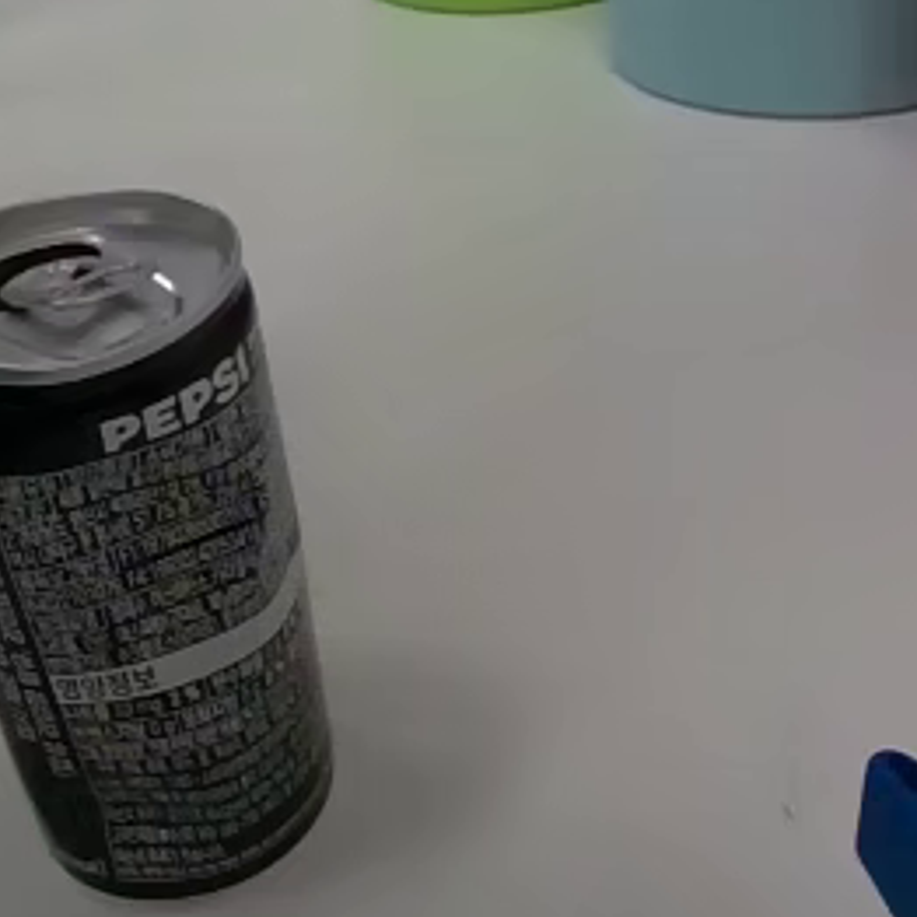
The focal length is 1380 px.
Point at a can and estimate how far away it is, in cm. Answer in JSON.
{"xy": [113, 551], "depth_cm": 18.7}
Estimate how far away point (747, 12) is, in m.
0.45
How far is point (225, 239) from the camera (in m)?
0.19
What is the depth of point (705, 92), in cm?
47.1
